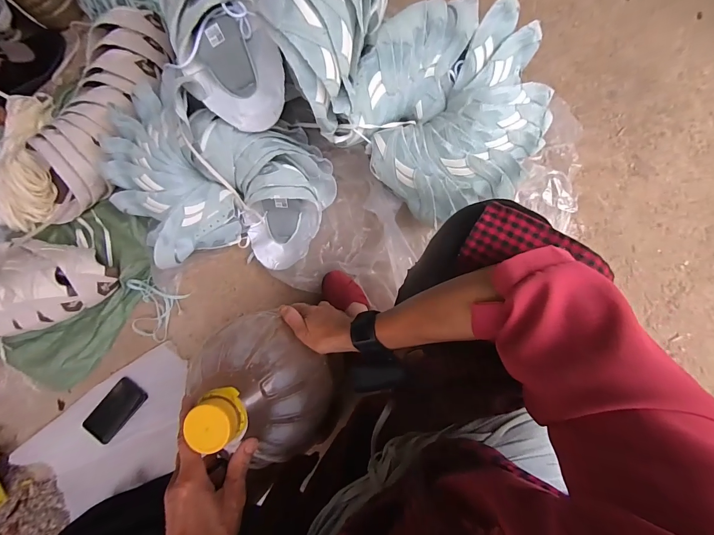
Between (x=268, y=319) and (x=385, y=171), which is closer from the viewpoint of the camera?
(x=268, y=319)

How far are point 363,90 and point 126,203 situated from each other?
510mm

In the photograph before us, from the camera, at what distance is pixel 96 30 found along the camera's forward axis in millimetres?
666

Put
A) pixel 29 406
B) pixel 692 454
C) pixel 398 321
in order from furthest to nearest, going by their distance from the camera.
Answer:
pixel 29 406
pixel 398 321
pixel 692 454

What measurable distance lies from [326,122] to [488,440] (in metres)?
0.518

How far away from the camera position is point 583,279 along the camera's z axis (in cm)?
23.3

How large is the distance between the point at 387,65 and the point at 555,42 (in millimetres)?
420

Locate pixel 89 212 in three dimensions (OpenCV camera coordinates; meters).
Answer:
(-0.597, -0.123, 0.732)

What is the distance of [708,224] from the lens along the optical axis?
0.665 metres

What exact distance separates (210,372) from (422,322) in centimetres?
25.1

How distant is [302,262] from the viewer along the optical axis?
71.6 centimetres

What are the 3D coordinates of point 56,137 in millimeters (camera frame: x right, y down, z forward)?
(-579, -251, 633)

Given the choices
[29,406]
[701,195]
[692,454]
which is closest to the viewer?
[692,454]

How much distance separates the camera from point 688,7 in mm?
685

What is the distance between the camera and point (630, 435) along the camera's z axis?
0.521ft

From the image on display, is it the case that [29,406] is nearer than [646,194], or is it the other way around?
[646,194]

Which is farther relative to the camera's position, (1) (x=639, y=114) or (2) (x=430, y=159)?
(1) (x=639, y=114)

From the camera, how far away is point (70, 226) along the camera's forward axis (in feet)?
2.500

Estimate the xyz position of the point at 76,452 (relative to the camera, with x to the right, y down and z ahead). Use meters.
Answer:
(-0.645, 0.425, 0.754)

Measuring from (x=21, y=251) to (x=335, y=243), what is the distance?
638 millimetres

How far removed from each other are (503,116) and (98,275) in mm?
846

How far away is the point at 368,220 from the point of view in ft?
2.395

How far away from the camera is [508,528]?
17.4cm
